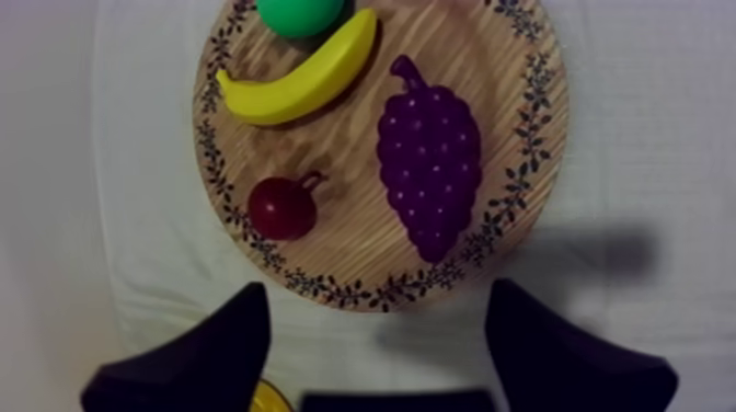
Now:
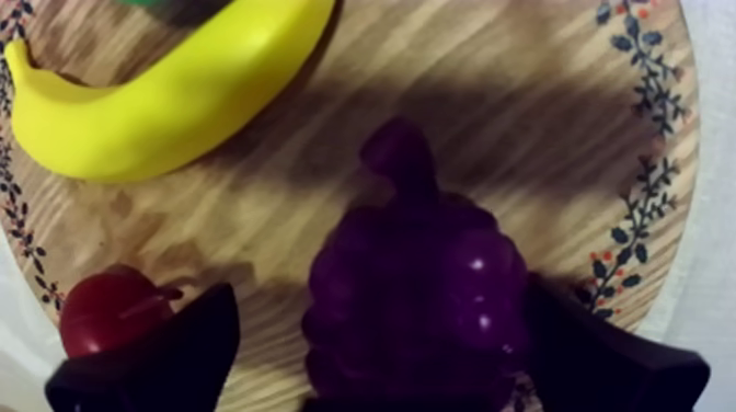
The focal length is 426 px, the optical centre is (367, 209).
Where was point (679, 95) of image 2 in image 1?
[536, 21]
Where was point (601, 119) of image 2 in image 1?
[500, 45]
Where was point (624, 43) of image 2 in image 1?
[500, 8]
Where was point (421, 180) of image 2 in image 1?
[410, 72]
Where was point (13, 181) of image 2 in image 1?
[215, 148]
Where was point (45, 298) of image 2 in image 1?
[228, 219]
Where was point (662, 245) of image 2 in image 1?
[556, 96]
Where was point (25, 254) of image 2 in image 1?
[218, 193]
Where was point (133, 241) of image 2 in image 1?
[292, 164]
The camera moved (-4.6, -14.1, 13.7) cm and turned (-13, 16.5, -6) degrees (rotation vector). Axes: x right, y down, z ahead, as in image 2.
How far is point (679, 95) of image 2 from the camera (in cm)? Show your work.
Same point in image 1: (536, 21)
Lens distortion: too large to triangulate
Estimated depth ~ 11.1 cm
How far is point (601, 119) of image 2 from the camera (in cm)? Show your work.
Same point in image 1: (500, 45)
Lens distortion: too large to triangulate
Estimated depth ~ 12.2 cm
